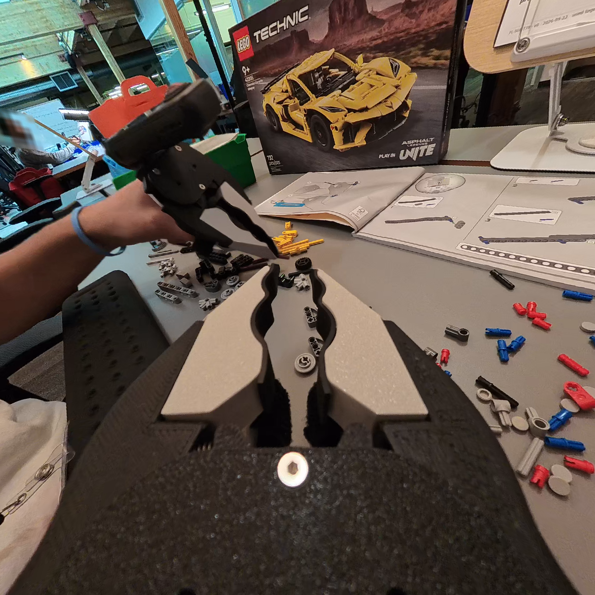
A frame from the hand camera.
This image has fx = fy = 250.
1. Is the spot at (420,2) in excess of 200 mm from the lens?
yes
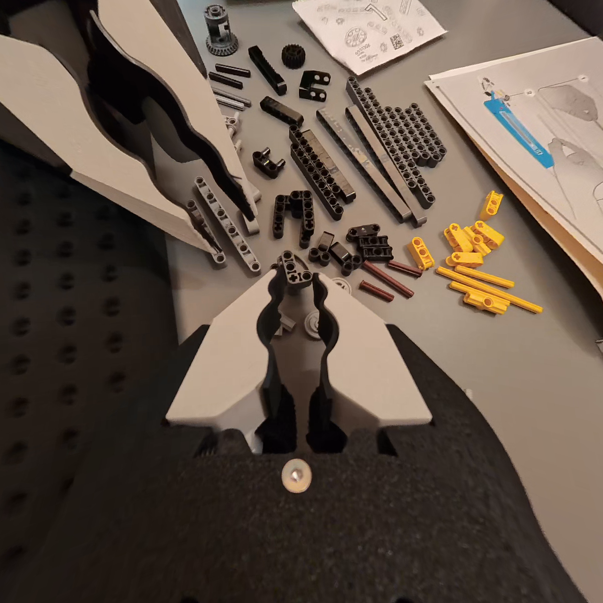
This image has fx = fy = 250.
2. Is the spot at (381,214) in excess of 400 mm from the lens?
no
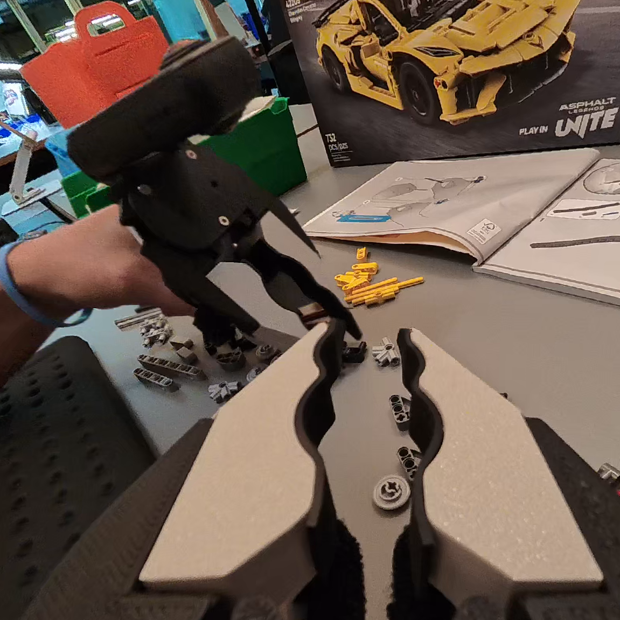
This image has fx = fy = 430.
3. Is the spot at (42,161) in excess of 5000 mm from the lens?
no
